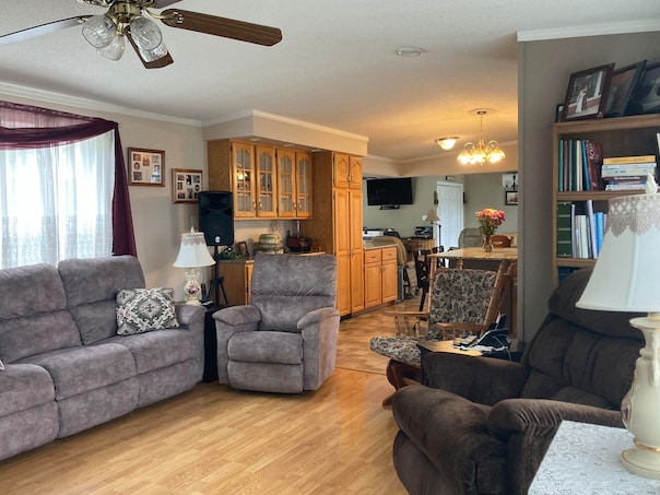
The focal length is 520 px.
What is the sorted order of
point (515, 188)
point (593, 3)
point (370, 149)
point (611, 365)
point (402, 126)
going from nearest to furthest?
point (611, 365)
point (593, 3)
point (402, 126)
point (370, 149)
point (515, 188)

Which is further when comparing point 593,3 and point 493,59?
point 493,59

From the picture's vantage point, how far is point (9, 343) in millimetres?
3285

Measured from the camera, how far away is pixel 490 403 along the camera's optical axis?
8.30ft

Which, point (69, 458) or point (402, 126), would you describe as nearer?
point (69, 458)

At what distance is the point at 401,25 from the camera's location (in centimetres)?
292

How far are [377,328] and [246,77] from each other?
3.39m

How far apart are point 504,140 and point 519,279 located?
5107 millimetres

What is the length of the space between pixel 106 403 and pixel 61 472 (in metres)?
0.54

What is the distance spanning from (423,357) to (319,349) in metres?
1.24

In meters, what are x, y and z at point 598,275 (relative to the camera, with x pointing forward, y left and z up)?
(1.31, -0.68, -0.07)

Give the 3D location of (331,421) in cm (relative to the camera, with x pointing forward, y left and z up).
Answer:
(345, -1, -115)

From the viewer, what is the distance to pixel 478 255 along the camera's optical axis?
18.0 ft

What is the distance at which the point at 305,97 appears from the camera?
456 cm

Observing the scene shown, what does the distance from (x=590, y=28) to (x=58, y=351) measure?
3875 millimetres

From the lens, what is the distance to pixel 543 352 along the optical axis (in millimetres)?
2412

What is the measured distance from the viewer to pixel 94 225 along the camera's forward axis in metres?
4.59

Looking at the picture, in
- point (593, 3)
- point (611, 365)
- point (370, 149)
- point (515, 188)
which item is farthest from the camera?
point (515, 188)

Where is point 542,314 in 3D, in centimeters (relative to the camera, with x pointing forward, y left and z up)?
(321, -132, -41)

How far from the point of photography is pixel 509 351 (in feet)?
9.96

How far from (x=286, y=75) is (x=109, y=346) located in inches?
90.5

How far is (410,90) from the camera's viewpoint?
4369 millimetres
